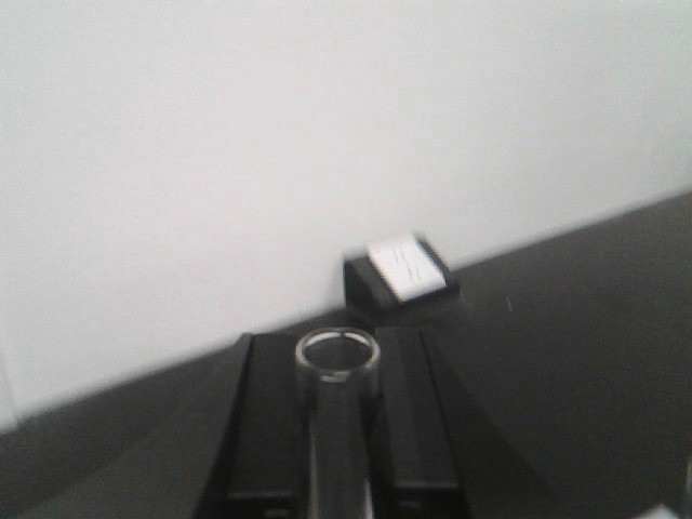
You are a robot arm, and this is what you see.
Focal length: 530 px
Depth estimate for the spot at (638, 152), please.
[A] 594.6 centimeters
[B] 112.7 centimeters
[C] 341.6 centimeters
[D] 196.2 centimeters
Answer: [B]
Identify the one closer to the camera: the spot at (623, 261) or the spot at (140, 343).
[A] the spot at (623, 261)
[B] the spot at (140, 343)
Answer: [B]
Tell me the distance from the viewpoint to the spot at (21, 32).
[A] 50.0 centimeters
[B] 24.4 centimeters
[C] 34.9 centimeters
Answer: [A]
